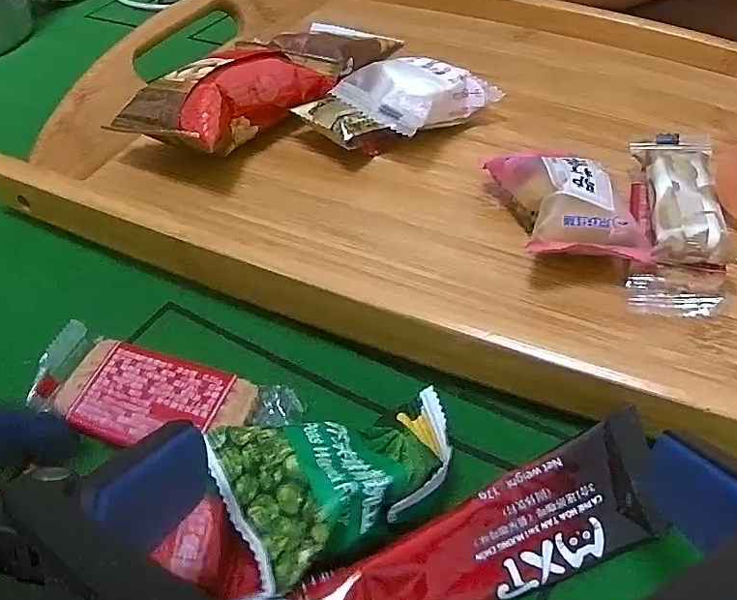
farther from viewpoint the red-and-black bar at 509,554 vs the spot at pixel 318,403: spot at pixel 318,403
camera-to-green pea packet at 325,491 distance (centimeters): 17
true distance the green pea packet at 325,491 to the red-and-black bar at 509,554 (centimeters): 5
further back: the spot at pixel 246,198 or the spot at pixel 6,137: spot at pixel 6,137
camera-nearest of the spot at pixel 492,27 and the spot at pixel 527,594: spot at pixel 527,594
